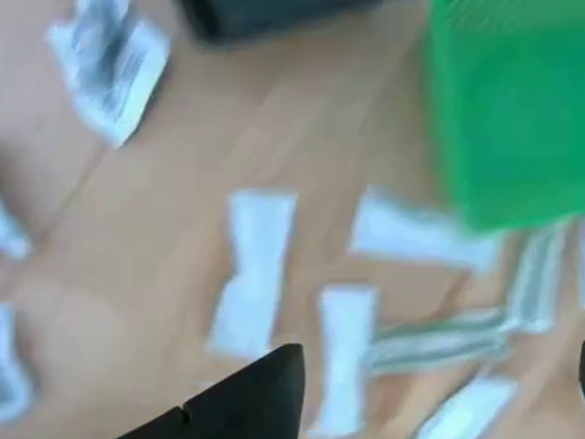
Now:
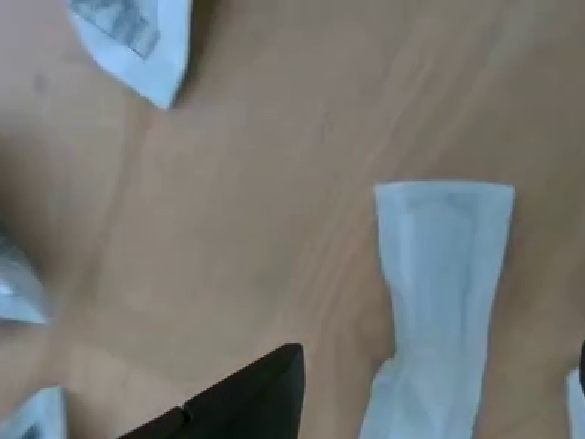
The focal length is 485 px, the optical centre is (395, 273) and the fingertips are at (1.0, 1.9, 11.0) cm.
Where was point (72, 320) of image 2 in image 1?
[32, 257]
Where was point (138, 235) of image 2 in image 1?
[88, 210]
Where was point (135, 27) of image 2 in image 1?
[112, 105]
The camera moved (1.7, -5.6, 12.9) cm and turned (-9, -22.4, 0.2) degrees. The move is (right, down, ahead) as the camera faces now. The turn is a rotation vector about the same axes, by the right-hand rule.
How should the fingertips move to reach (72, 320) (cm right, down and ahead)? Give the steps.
In image 1: (32, 257)
Lens distortion: small
Corrected for the turn = (32, 257) rotated by (9, 22.4, -0.2) degrees = (267, 189)
Parallax in x = 267 - 72 = 195 px
Pixels from centre = 267 - 395 = -128 px
Depth = (focal length * move right - pixels from centre * move ahead) / parallax = (485 * 1.7 - (-128) * 12.9) / 195 = (824.5 - (-1651.2)) / 195 = 2475.7 / 195 = 12.7 cm
Right of the camera = (x - centre x) * depth / focal length = (72 - 395) * 12.7 / 485 = -8.5 cm
Down from the camera = (y - centre y) * depth / focal length = (320 - 273) * 12.7 / 485 = 1.2 cm
From the fingertips = (right, down, depth) - fingertips = (-8.5, 1.2, 12.7) - (1.0, 1.9, 11.0) = (-9.5, -0.7, 1.7) cm
If I closed now, would that point be between the fingertips? no
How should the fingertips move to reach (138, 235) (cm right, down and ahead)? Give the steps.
In image 1: (88, 210)
Lens distortion: small
Corrected for the turn = (88, 210) rotated by (9, 22.4, -0.2) degrees = (305, 145)
Parallax in x = 305 - 138 = 167 px
Pixels from centre = 305 - 395 = -90 px
Depth = (focal length * move right - pixels from centre * move ahead) / parallax = (485 * 1.7 - (-90) * 12.9) / 167 = (824.5 - (-1161)) / 167 = 1985.5 / 167 = 11.9 cm
Right of the camera = (x - centre x) * depth / focal length = (138 - 395) * 11.9 / 485 = -6.3 cm
Down from the camera = (y - centre y) * depth / focal length = (235 - 273) * 11.9 / 485 = -0.9 cm
From the fingertips = (right, down, depth) - fingertips = (-6.3, -0.9, 11.9) - (1.0, 1.9, 11.0) = (-7.3, -2.8, 0.9) cm
If I closed now, would that point be between the fingertips? no
